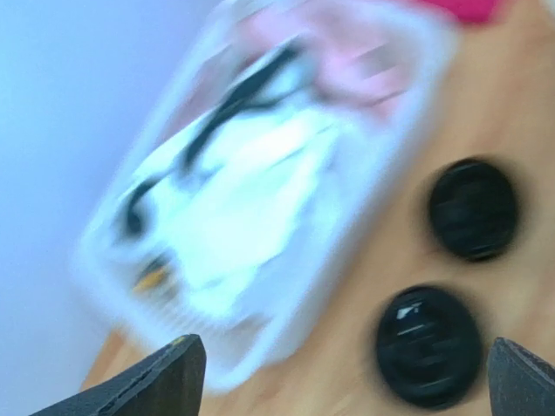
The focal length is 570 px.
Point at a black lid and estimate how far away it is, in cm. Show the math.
Location: (428, 335)
Edges: (401, 398), (456, 297)
Apparent size = √((456 - 401)² + (398 - 297)²) = 115 px
Actual size ≈ 7.8 cm
Depth = focal length × actual size / apparent size = 570 × 7.8 / 115 = 38.7 cm
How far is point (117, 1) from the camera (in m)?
0.517
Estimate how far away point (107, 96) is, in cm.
54.6
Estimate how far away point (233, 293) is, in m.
0.528
